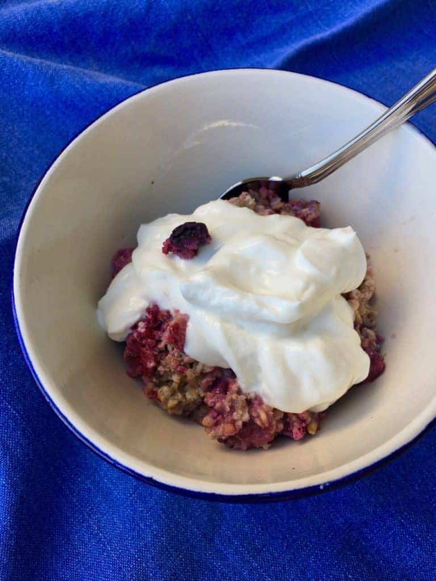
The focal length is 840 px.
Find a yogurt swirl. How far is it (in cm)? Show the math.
Position in the image: (254, 302)
Opposite edges: (133, 256), (368, 358)
Size in the image = √((368 - 133)² + (358 - 256)²) = 256 px
Actual size ≈ 8.2 cm
Distance = focal length · actual size / size in the image = 840 · 8.2 / 256 = 26.9 cm
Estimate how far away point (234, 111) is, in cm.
31.4
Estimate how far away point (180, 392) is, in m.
0.281
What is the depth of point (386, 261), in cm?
30.5
